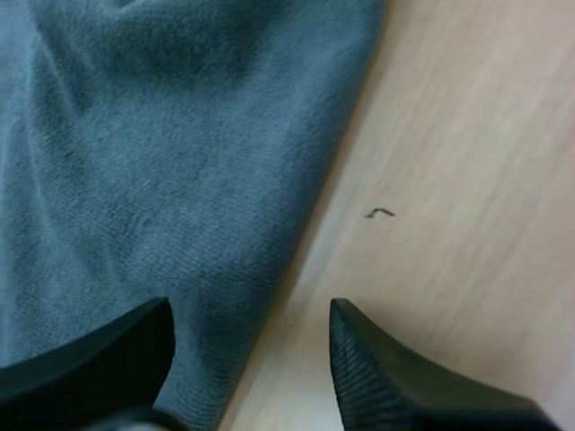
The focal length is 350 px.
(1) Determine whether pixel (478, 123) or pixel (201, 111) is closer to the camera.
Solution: Pixel (478, 123), by the look of it.
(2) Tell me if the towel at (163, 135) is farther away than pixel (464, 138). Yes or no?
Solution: yes
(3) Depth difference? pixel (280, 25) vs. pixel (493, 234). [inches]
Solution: Estimated 1.2 inches.
